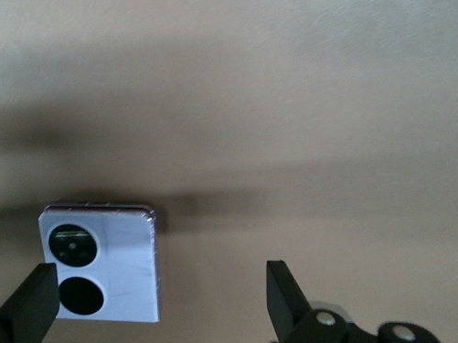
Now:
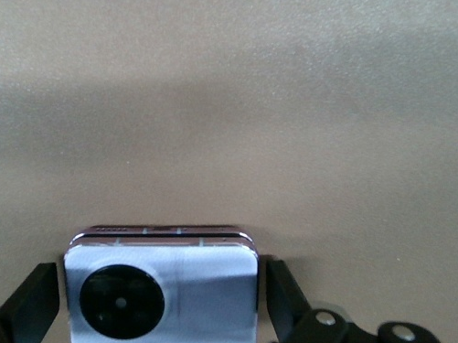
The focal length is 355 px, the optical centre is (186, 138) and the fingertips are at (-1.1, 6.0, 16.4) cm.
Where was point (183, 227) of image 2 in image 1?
[111, 202]
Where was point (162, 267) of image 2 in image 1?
[95, 227]
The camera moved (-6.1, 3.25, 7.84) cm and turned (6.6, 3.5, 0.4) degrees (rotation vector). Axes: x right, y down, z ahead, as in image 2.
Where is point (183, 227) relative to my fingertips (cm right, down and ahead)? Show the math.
In image 1: (111, 202)
Lens distortion: small
Corrected for the turn = (111, 202) rotated by (-6.6, -3.5, -0.4) degrees = (86, 247)
Shift in x = 86 - 183 = -97 px
Pixels from centre = 86 - 186 = -100 px
Depth = (focal length * move right - pixels from centre * move ahead) / shift = (355 * (-6.1) - (-100) * 7.84) / (-97) = (-2165.5 - (-784)) / (-97) = -1381.5 / (-97) = 14.2 cm
Right of the camera = (x - centre x) * depth / focal length = (183 - 186) * 14.2 / 355 = -0.1 cm
Down from the camera = (y - centre y) * depth / focal length = (227 - 138) * 14.2 / 355 = 3.6 cm
Offset = (right, down, depth) - fingertips = (-0.1, 3.6, 14.2) - (-1.1, 6.0, 16.4) = (1.0, -2.4, -2.2) cm
Between the fingers? no
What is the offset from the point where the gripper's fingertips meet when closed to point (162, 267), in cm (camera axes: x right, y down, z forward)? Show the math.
In image 1: (95, 227)
Lens distortion: small
Corrected for the turn = (95, 227) rotated by (-6.6, -3.5, -0.4) degrees = (68, 275)
Shift in x = 68 - 162 = -94 px
Pixels from centre = 68 - 186 = -118 px
Depth = (focal length * move right - pixels from centre * move ahead) / shift = (355 * (-6.1) - (-118) * 7.84) / (-94) = (-2165.5 - (-925.12)) / (-94) = -1240.38 / (-94) = 13.2 cm
Right of the camera = (x - centre x) * depth / focal length = (162 - 186) * 13.2 / 355 = -0.9 cm
Down from the camera = (y - centre y) * depth / focal length = (267 - 138) * 13.2 / 355 = 4.8 cm
Offset = (right, down, depth) - fingertips = (-0.9, 4.8, 13.2) - (-1.1, 6.0, 16.4) = (0.2, -1.2, -3.2) cm
Between the fingers? maybe
